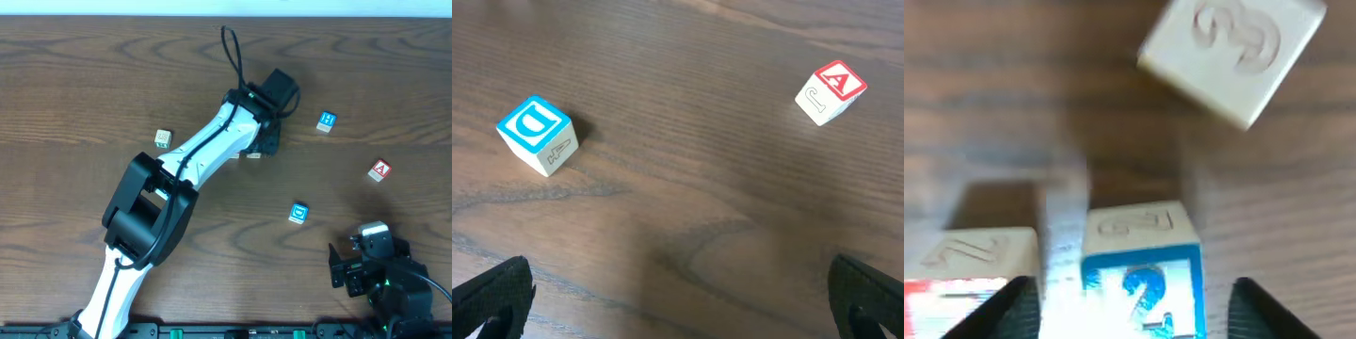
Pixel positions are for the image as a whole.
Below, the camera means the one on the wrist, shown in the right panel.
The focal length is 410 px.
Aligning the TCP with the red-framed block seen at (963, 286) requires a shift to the left.
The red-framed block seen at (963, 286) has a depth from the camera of 9.7 centimetres.
